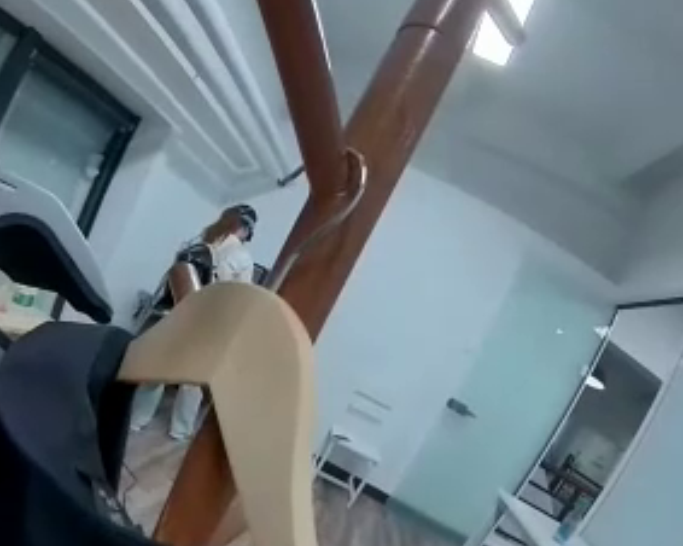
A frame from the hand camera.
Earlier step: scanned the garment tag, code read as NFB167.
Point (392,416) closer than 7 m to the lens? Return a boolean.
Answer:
True
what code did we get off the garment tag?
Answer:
The garment tag code was NFB167.
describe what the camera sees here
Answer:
A tilted view of a room with a hanger on a brown wooden stand up close, dark fabric at the left, a person in the background and a frosted glass door at the right.
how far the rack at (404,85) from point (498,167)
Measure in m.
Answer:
Estimated: 3.3 m.
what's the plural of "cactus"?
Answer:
Cacti or cactuses
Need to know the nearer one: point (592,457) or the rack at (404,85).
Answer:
That's the rack at (404,85).
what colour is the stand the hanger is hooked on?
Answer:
Reddish brown
